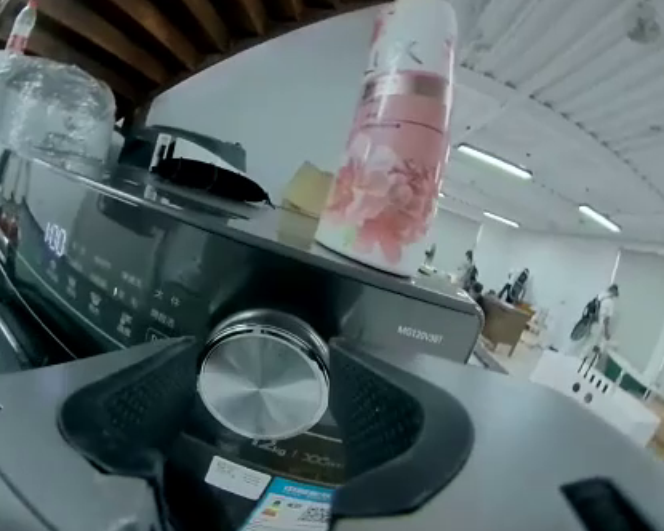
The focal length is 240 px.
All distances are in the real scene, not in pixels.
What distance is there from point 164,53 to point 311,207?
1.514 metres

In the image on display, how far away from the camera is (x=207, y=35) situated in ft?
3.014

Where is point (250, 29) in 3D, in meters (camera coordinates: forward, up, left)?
(1.034, 1.511, 0.445)

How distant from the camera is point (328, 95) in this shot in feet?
4.363

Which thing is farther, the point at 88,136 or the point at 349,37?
the point at 349,37

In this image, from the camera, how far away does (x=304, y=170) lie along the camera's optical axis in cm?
95.6

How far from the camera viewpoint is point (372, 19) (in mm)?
1170

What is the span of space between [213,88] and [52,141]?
51.88 inches

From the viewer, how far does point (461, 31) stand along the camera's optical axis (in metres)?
1.358

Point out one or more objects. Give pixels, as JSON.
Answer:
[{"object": "dial", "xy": [264, 375]}]

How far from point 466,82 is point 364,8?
1.304m

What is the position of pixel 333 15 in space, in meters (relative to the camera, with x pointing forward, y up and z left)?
(1.114, 1.639, -0.120)

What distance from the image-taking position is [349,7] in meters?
1.079

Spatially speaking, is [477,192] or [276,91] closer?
[276,91]

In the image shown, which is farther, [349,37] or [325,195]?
[349,37]

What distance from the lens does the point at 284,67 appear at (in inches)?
48.88

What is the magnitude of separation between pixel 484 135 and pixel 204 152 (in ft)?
11.930

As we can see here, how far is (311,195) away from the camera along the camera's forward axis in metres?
0.892
